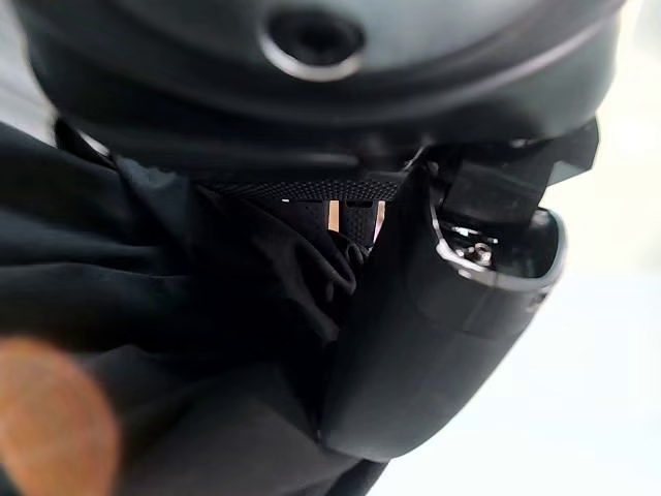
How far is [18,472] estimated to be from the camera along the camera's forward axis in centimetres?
7.5

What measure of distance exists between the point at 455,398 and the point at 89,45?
0.327ft

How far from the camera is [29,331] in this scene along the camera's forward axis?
0.089m

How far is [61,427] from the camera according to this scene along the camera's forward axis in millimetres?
81

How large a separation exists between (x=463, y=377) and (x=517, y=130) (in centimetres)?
5.6

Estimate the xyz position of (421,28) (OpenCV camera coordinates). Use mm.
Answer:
(10, -31, 42)

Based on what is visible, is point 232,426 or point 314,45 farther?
point 232,426

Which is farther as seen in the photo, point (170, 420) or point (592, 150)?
point (170, 420)

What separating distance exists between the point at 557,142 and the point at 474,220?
21 mm

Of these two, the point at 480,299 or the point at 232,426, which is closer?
the point at 480,299

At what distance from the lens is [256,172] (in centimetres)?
6.9

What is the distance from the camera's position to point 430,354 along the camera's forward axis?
0.074m

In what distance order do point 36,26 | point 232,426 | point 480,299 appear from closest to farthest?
1. point 36,26
2. point 480,299
3. point 232,426

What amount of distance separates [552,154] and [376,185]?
0.040 meters

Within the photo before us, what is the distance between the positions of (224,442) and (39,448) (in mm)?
45

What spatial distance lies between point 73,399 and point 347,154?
0.096 m

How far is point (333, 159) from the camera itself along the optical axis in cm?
6.5

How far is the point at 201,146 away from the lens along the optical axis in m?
0.060

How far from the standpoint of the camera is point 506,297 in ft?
0.207

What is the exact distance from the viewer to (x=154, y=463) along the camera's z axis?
0.084 metres

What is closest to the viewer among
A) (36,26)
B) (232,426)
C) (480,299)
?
(36,26)

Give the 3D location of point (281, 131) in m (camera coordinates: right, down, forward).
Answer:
(-0.012, -0.023, 0.057)

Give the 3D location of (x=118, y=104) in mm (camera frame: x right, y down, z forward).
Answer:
(-38, -26, 52)
